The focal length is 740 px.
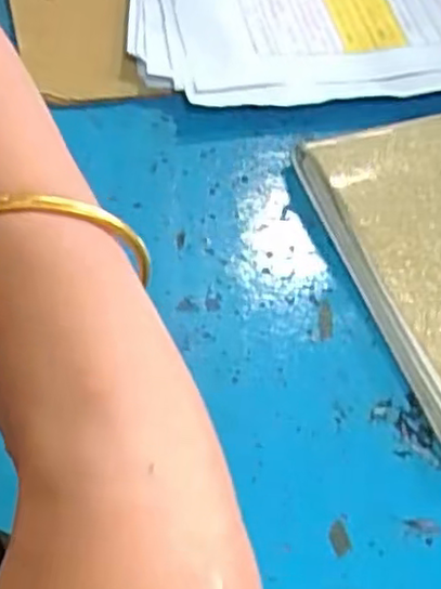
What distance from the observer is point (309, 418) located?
1.031 feet

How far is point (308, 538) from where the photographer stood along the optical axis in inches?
11.23

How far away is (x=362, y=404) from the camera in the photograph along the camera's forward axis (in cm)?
32.1

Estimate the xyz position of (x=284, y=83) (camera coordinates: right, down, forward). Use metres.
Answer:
(0.033, -0.111, 0.399)

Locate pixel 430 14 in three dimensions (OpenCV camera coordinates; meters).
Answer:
(0.120, -0.162, 0.448)

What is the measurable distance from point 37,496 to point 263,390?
8.18 inches

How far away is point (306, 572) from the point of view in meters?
0.28

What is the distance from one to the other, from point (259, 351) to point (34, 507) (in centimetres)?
21.7

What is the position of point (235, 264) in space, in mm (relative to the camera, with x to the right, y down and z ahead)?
(6, -14, 349)

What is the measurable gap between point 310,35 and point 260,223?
0.408 ft

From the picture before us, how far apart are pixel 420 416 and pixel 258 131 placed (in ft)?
0.55

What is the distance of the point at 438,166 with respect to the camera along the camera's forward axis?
0.37 meters

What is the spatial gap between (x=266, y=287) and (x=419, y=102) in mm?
146

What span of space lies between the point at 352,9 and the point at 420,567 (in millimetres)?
306

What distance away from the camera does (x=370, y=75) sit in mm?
411

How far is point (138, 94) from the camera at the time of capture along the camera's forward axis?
1.303ft

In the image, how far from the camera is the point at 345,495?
0.30 m

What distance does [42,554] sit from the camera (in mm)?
114
